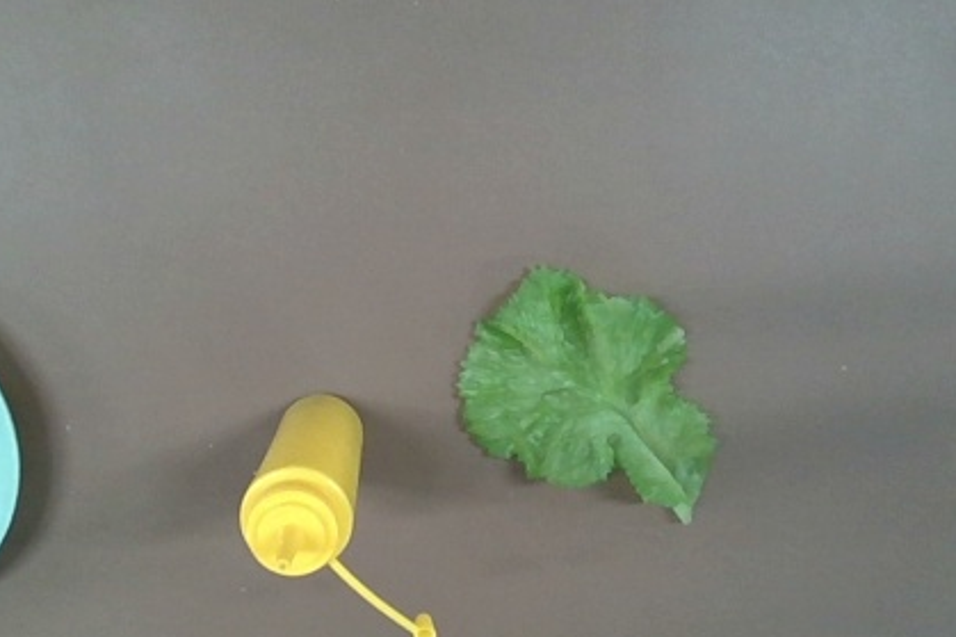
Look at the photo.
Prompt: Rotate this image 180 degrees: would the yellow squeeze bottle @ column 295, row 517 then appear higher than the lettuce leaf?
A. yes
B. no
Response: A.

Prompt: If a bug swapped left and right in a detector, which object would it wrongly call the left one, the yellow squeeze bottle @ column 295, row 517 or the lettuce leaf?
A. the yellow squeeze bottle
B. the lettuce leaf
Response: B.

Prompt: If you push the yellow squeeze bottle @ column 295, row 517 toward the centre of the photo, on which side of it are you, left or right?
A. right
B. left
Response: B.

